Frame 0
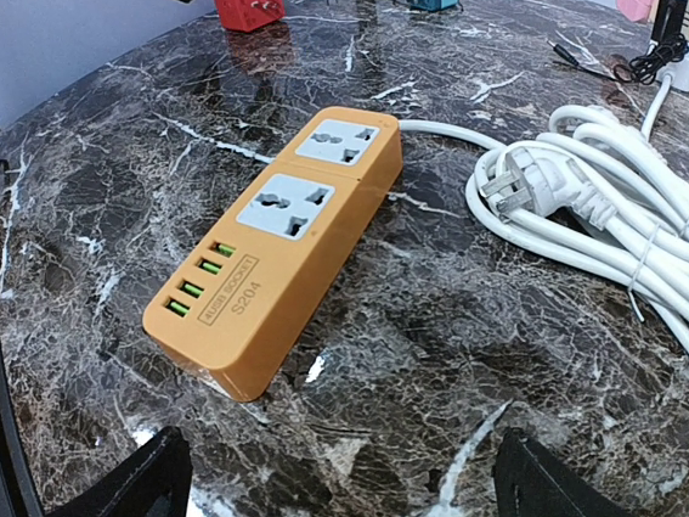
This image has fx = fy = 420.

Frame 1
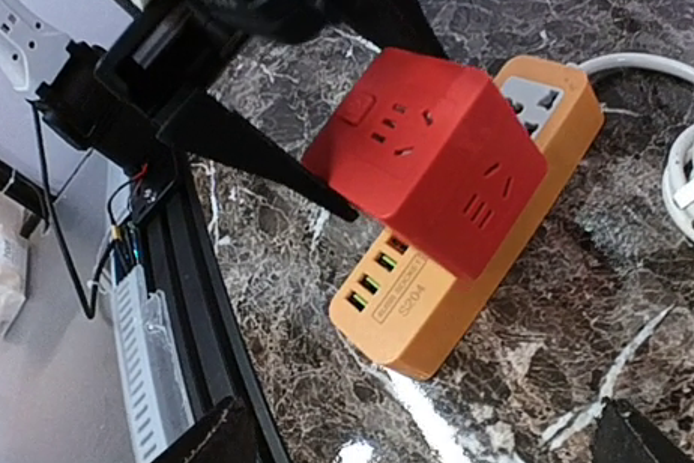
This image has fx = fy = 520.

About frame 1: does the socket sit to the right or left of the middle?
right

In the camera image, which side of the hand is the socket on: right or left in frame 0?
left

